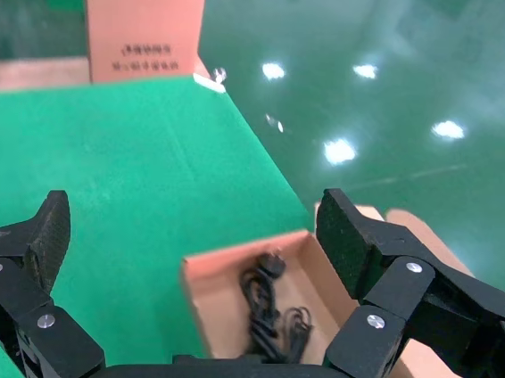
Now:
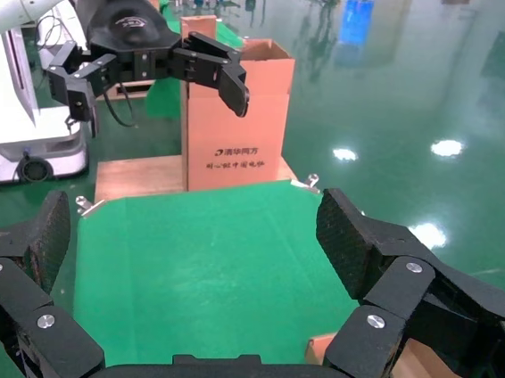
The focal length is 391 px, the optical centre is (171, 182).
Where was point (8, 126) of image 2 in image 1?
out of view
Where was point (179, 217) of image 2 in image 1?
[51, 116]
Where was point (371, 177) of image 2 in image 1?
[292, 89]
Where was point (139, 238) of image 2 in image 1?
out of view
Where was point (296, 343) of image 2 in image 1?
[172, 264]
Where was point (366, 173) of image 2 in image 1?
[287, 84]
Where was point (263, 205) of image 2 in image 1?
[158, 104]
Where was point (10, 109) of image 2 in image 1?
out of view
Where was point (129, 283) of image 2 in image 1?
out of view
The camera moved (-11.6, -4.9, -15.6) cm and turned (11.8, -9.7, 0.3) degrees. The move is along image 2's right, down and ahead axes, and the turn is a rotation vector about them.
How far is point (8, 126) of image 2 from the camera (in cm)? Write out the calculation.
In image 1: out of view, so can't triangulate
Depth by eye ≈ 218.2 cm
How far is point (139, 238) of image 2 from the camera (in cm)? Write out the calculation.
In image 1: out of view, so can't triangulate
Depth by eye ≈ 85.5 cm
